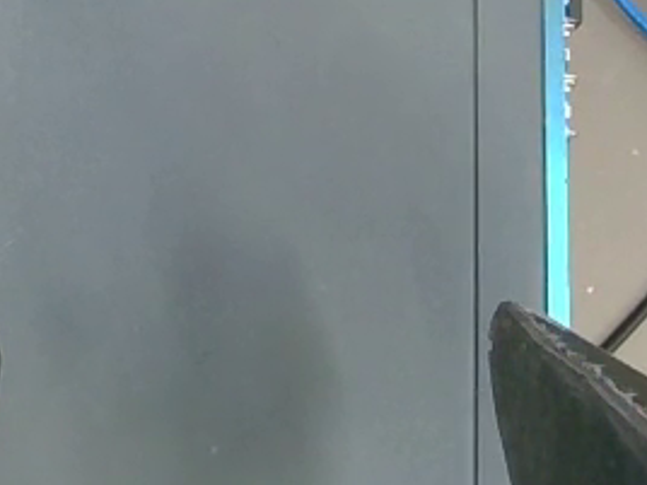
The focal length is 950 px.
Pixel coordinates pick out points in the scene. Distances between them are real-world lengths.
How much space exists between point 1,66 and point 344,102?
0.079 meters

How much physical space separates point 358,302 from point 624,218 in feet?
1.159

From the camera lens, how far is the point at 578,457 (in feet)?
0.374

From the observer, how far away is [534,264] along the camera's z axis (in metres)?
0.214

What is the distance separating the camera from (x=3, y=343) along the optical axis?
7.96 inches

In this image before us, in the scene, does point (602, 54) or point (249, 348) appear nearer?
point (249, 348)

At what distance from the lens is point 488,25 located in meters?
0.220

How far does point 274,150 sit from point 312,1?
3.7cm

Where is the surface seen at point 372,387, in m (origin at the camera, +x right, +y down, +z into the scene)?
(0.010, 0.031, 0.208)

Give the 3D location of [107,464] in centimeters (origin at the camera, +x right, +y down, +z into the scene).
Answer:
(-4.7, 4.8, 20.1)

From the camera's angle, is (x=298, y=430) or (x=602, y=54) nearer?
(x=298, y=430)

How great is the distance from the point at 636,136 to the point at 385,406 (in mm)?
373

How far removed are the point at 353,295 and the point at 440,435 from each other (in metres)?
0.035

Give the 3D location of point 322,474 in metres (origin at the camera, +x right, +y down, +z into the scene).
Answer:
(-0.001, 0.049, 0.204)

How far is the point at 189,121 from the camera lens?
0.212m

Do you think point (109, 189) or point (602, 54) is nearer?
point (109, 189)

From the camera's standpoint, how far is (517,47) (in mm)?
220

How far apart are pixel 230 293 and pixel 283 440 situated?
1.33 inches

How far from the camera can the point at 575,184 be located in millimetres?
528

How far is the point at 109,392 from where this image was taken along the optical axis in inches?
7.99

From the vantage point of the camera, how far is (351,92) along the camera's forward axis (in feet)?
0.707
